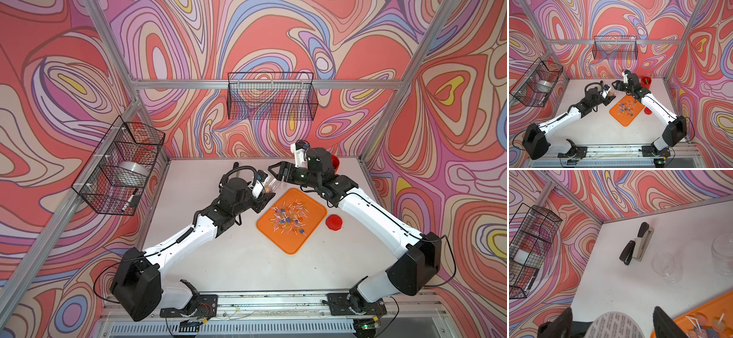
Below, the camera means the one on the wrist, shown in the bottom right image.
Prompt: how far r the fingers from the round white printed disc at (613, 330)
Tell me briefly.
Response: I estimate 1.2 centimetres.

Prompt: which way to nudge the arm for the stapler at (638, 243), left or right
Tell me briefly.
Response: Right, as far as I can tell.

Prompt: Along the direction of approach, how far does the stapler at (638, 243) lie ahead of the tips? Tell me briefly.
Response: About 35.5 centimetres.

